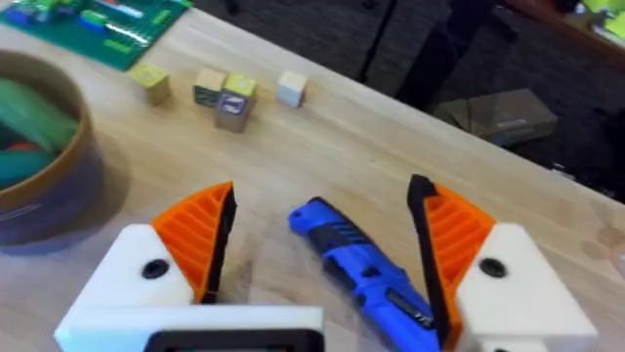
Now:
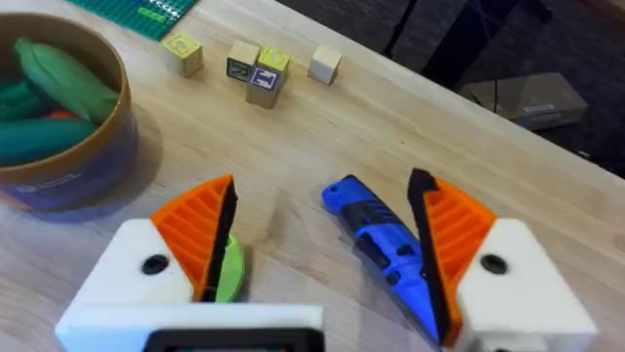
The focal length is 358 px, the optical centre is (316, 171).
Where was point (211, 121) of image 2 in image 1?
[180, 148]
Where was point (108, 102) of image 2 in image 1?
[70, 131]
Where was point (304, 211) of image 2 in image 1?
[274, 233]
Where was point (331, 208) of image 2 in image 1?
[298, 232]
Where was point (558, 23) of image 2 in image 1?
[523, 43]
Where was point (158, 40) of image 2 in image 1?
[125, 70]
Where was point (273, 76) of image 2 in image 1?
[241, 102]
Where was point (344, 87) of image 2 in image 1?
[312, 110]
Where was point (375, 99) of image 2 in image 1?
[344, 120]
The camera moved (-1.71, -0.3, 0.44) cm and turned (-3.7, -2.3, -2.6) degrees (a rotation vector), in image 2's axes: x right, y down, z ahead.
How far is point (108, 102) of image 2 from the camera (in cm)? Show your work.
Same point in image 1: (70, 131)
Lens distortion: small
Corrected for the turn = (70, 131) rotated by (3.7, 2.3, 2.6) degrees = (91, 98)
Shift in x = 91 - 108 = -17 px
Pixels from centre = 91 - 316 = -225 px
Depth = (focal length · move right - pixels from centre · move ahead) / shift = (358 · (-1.71) - (-225) · 0.44) / (-17) = (-612.18 - (-99)) / (-17) = -513.18 / (-17) = 30.2 cm
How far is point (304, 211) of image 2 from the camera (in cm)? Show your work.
Same point in image 1: (274, 233)
Lens distortion: small
Corrected for the turn = (274, 233) rotated by (3.7, 2.3, 2.6) degrees = (287, 208)
Shift in x = 287 - 304 = -17 px
Pixels from centre = 287 - 316 = -29 px
Depth = (focal length · move right - pixels from centre · move ahead) / shift = (358 · (-1.71) - (-29) · 0.44) / (-17) = (-612.18 - (-12.76)) / (-17) = -599.42 / (-17) = 35.3 cm
